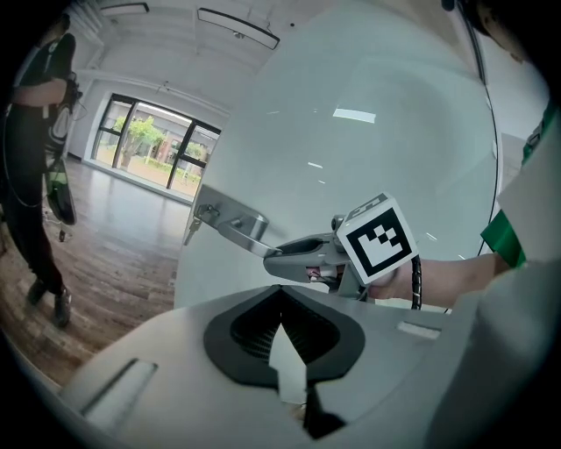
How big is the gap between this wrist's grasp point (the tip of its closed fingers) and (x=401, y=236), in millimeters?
109

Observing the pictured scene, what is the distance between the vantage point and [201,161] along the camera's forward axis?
8.220 feet

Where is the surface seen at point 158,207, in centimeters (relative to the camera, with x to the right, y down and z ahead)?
(-211.3, -23.0, 178.5)

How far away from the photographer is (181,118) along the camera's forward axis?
197.9 cm

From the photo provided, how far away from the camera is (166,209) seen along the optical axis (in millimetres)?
1892

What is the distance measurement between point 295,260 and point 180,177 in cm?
335.9

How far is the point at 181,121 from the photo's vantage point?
2.003 meters

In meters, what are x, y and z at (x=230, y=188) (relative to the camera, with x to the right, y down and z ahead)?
(-0.103, -0.067, 0.257)

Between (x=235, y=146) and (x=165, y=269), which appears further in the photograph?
(x=165, y=269)

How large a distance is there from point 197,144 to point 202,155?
0.922 ft

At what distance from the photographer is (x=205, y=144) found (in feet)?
7.921

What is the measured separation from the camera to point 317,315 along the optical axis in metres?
0.063

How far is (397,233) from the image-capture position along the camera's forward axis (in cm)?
9.6

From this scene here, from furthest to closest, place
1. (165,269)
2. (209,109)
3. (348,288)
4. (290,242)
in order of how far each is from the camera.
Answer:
1. (209,109)
2. (165,269)
3. (290,242)
4. (348,288)

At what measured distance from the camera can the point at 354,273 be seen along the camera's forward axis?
12.3 cm

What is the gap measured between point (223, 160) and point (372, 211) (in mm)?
272

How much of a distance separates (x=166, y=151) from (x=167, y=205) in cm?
125.5

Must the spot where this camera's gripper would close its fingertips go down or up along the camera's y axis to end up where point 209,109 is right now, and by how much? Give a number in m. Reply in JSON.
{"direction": "up", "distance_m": 2.310}

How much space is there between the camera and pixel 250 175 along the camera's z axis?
0.833ft

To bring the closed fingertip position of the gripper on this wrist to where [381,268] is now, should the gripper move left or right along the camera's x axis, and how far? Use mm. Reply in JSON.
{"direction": "right", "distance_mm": 87}

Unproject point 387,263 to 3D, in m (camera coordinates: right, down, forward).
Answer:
(0.100, 0.040, 0.102)

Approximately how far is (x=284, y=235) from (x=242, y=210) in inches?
3.81

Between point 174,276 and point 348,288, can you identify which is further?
point 174,276

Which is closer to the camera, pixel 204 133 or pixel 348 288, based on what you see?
pixel 348 288

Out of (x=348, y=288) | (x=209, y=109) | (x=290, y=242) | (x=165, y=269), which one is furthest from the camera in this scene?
(x=209, y=109)

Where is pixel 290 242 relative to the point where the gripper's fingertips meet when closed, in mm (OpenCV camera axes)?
(8, -15, 120)

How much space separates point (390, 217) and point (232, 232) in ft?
0.672
